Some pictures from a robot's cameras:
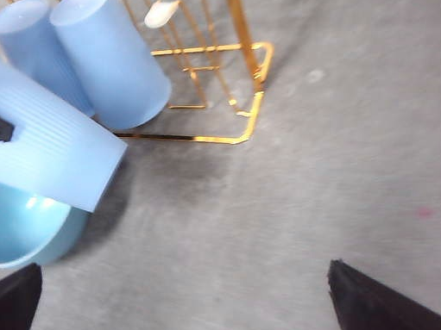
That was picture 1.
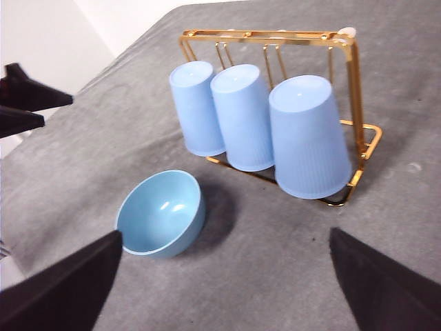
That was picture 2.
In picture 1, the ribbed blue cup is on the left.
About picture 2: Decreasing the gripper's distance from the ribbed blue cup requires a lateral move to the right.
